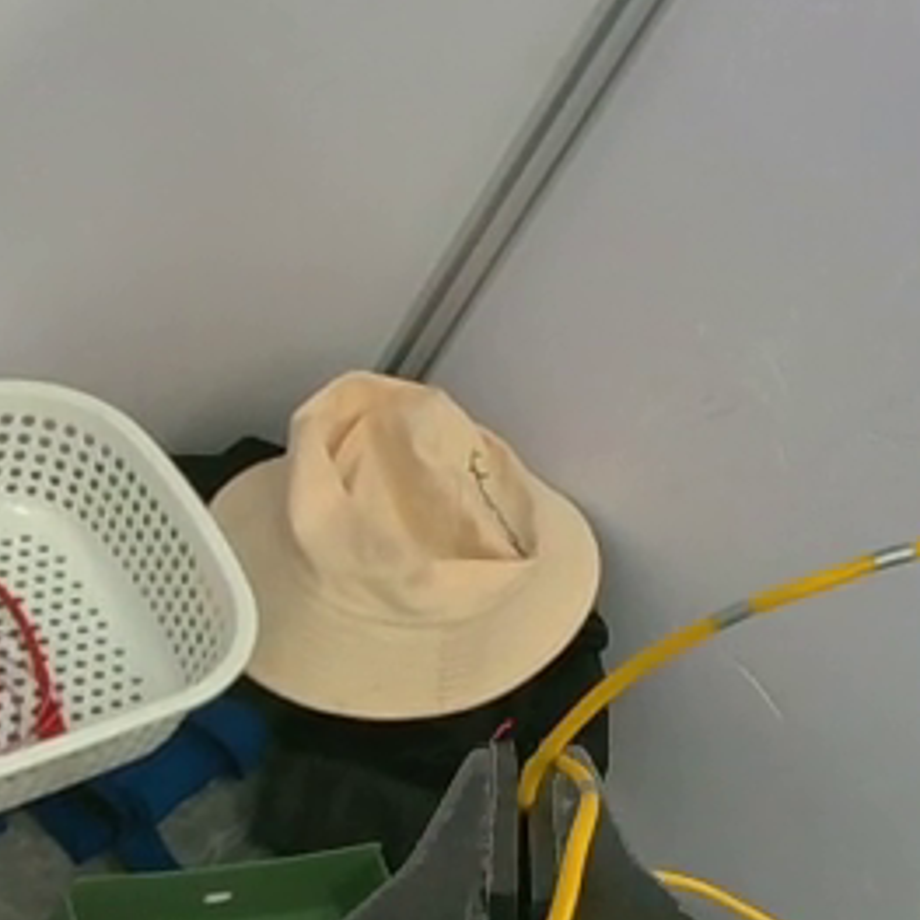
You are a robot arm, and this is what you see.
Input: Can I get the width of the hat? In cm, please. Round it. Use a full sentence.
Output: The hat is roughly 20 centimetres across.
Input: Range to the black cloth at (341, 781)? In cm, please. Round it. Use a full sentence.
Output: Seen from the camera, the black cloth at (341, 781) lies at a depth of 81 centimetres.
